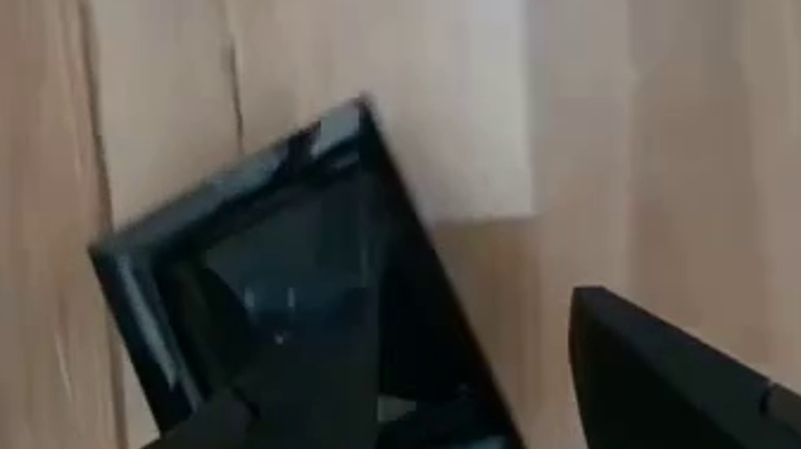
Is the small square black plate at column 293, row 234 less than 2 cm from the gripper's fingertips? Answer in JSON. -> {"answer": false}
